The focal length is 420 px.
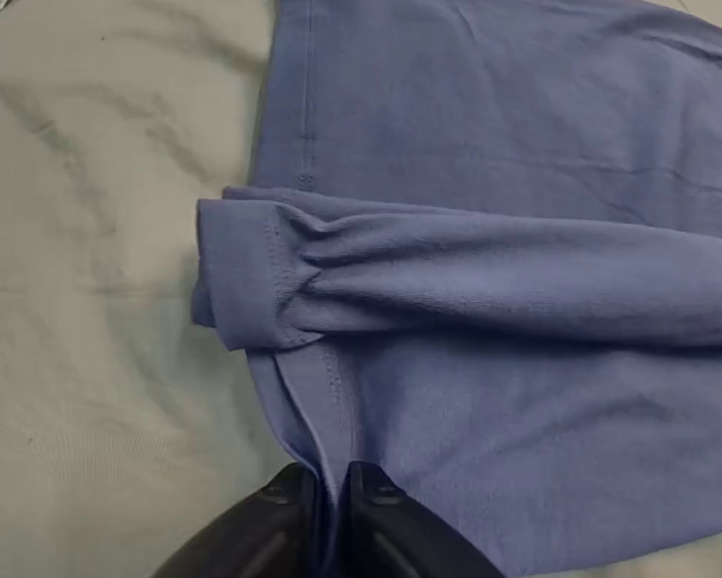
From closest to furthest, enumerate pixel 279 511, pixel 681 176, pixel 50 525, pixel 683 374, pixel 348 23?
1. pixel 279 511
2. pixel 50 525
3. pixel 683 374
4. pixel 681 176
5. pixel 348 23

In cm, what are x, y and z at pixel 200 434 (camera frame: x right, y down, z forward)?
(-4.9, 4.5, 11.7)

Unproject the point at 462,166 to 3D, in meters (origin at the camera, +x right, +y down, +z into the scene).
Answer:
(0.039, -0.046, 0.151)

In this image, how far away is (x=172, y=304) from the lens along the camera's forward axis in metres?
0.131

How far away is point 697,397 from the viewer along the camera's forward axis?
120 millimetres

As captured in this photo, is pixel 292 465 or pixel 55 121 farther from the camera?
pixel 55 121

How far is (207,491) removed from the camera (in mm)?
111

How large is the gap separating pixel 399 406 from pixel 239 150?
0.367 ft

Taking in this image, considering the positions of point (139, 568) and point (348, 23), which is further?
point (348, 23)

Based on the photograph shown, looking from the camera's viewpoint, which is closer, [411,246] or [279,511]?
[279,511]

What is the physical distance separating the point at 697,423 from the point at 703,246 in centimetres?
6.7

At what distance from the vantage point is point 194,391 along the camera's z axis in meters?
0.122

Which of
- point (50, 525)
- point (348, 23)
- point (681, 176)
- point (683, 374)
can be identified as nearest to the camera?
point (50, 525)

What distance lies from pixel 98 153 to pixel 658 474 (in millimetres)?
256

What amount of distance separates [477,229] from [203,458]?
0.109m

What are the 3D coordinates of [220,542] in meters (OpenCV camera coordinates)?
(-0.026, 0.049, 0.068)

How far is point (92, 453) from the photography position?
11.3 centimetres

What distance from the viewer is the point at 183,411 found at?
119 millimetres

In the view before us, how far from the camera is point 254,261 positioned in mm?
109

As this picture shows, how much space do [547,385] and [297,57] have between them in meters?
0.168

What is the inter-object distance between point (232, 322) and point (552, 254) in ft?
0.323

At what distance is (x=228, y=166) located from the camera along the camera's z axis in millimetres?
151

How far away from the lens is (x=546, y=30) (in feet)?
0.599
